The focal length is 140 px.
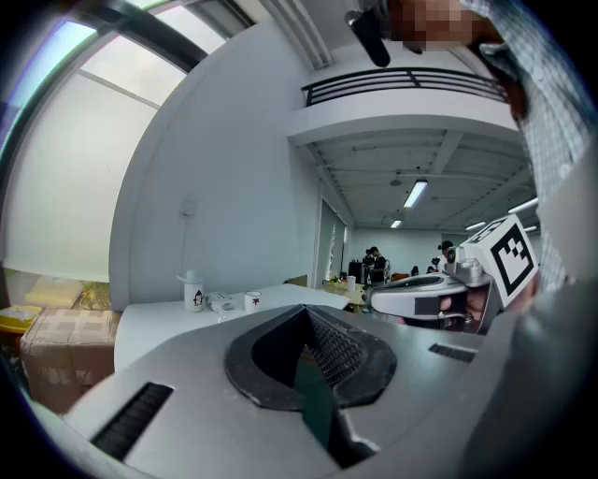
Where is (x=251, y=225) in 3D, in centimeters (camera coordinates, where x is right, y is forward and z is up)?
(-40.0, 112.1, 10.3)

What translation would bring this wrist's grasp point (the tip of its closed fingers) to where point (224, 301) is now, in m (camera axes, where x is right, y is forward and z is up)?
(-0.365, 0.476, -0.246)

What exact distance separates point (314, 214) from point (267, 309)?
6.033 feet

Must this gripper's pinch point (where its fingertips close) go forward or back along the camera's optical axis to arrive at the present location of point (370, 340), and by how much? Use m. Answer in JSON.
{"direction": "back", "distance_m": 0.056}

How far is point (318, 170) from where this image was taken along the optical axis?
226.6 centimetres

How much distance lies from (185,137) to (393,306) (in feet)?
3.636

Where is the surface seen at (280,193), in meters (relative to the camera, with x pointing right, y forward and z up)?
(-0.209, 1.452, 0.483)

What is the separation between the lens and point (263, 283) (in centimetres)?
126.1

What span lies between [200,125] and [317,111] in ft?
4.417

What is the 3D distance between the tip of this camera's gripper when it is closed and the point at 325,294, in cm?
102.0

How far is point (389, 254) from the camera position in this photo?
4.904m

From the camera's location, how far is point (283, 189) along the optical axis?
148.7 centimetres

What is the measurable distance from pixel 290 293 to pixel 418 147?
2.508 meters

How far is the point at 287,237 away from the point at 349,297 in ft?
4.380

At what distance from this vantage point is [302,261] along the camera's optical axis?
1974 millimetres

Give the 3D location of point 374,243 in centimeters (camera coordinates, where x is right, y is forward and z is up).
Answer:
(293.7, 523.4, -21.1)

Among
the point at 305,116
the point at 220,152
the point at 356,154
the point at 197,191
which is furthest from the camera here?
the point at 356,154

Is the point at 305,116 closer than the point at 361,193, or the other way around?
the point at 305,116

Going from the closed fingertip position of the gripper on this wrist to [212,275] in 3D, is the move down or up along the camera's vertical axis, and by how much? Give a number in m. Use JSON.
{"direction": "down", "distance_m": 0.190}

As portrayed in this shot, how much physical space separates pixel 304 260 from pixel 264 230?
93.9 cm

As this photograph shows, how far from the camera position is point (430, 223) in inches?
164.06

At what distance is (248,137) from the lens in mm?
992

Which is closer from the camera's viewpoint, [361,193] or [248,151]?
[248,151]

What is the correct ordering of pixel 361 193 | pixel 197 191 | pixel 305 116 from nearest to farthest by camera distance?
1. pixel 197 191
2. pixel 305 116
3. pixel 361 193

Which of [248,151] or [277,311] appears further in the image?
[248,151]

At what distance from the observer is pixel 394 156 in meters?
1.823

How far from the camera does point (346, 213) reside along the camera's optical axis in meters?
4.575
